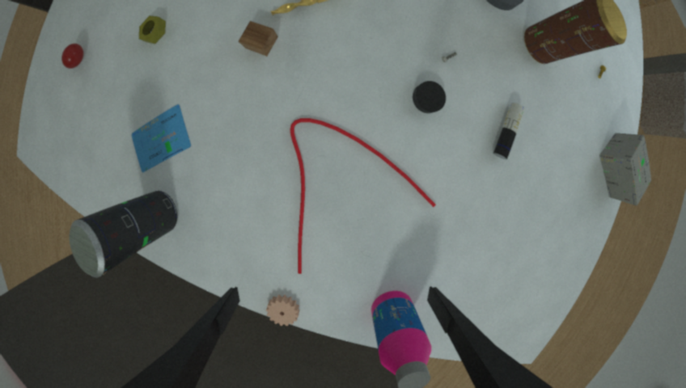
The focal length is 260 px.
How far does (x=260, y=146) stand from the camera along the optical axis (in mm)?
258

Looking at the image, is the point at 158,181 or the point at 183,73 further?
the point at 158,181

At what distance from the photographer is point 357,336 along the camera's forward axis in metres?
0.310

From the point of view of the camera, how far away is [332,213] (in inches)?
10.80

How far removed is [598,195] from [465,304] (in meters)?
0.287

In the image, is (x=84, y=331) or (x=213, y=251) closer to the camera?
(x=213, y=251)

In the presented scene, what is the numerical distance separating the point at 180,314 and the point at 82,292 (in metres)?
0.310

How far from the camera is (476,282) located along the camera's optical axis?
297 mm

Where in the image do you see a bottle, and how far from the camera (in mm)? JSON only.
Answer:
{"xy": [401, 339], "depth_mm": 214}

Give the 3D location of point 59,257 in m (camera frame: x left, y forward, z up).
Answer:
(2.490, 1.272, -0.558)

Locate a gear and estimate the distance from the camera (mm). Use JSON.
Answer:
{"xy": [282, 309], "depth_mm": 284}

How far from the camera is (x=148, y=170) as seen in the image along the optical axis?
259mm

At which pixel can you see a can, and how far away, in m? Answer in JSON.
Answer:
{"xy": [120, 231], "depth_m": 0.170}

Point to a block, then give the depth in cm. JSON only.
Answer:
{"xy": [258, 38], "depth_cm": 21.4}

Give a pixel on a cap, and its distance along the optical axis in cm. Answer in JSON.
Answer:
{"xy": [429, 97], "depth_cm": 23.8}

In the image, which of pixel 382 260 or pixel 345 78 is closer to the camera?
pixel 345 78

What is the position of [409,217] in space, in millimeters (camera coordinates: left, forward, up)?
(-72, 277, -25)

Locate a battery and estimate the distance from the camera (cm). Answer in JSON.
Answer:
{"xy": [509, 131], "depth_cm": 24.2}

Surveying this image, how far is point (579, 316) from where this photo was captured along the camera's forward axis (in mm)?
1475

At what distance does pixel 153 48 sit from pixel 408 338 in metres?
0.431

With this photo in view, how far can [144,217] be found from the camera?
0.207m

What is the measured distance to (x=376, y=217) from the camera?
0.276 metres

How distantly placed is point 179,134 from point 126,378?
53.8 centimetres
